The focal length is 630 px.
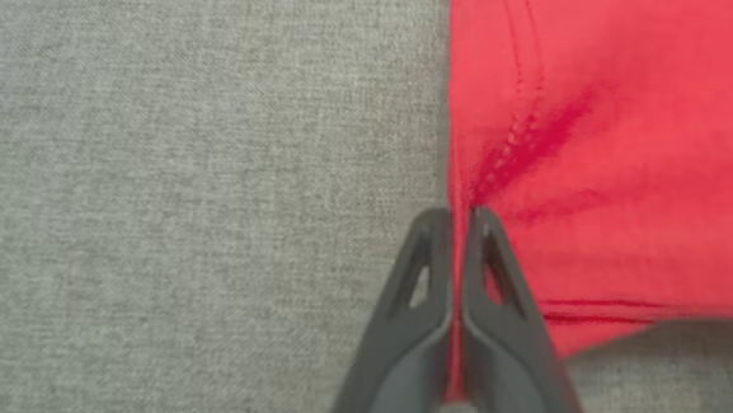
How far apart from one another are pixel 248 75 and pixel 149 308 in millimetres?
56

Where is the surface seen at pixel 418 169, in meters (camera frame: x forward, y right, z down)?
(0.133, 0.011, -0.008)

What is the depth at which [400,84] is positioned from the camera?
144mm

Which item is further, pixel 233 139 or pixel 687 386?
pixel 233 139

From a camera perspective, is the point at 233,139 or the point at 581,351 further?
the point at 233,139

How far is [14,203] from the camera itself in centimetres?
13.2

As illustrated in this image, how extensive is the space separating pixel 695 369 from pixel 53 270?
12.4cm

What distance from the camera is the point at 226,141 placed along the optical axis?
5.41 inches

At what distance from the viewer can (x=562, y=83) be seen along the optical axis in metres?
0.138

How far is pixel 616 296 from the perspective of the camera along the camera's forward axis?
0.382 feet

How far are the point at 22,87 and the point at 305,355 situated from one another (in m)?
0.089

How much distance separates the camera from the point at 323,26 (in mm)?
153

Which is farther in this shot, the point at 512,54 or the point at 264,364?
the point at 512,54

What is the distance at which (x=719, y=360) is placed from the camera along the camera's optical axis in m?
0.115

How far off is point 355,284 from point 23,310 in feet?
0.201

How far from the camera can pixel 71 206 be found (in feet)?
0.431

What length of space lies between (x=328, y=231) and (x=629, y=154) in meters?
0.067

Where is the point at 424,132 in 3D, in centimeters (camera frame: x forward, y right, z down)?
(13.7, 1.3, -1.6)

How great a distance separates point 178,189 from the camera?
0.132m

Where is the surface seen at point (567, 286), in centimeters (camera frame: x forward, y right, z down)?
(11.7, 3.9, 1.5)

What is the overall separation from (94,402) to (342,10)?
0.331 ft
